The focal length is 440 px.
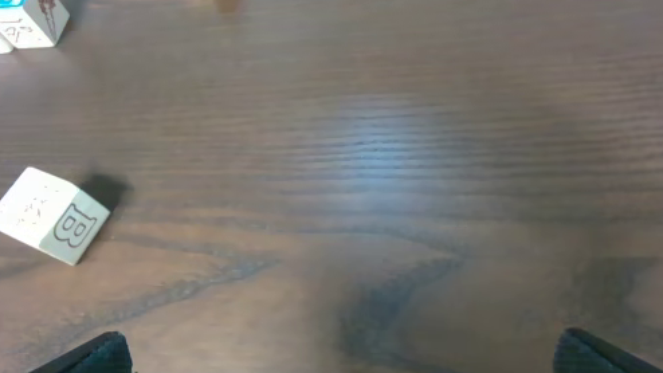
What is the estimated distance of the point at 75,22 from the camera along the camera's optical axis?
29.2cm

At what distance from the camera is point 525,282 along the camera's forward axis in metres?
0.176

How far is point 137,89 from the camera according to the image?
0.255m

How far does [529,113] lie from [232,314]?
0.170m

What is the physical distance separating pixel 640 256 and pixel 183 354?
194 millimetres

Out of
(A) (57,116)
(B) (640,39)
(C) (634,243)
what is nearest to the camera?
(C) (634,243)

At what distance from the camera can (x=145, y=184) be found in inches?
8.74

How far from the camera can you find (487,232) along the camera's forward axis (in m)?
0.188

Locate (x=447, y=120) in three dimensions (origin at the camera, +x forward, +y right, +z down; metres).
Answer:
(0.219, 0.058, -0.033)

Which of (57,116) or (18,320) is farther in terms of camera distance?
(57,116)

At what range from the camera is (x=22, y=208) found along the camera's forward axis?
0.618ft

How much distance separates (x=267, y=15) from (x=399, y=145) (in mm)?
125

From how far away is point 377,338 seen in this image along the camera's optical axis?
17.3 centimetres

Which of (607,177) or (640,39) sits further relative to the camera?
(640,39)

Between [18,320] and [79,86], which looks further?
[79,86]

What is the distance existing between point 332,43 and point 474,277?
0.153 m

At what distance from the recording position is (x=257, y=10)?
0.276m

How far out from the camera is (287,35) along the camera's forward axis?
0.858 ft

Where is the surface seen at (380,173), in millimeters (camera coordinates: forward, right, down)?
(209, 23, -6)

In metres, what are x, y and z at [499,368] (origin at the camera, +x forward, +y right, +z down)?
(0.162, 0.064, 0.070)

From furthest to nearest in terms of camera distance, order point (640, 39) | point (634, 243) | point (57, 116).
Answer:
point (57, 116) → point (640, 39) → point (634, 243)

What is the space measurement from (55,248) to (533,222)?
210 millimetres

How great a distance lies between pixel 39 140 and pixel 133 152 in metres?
0.060
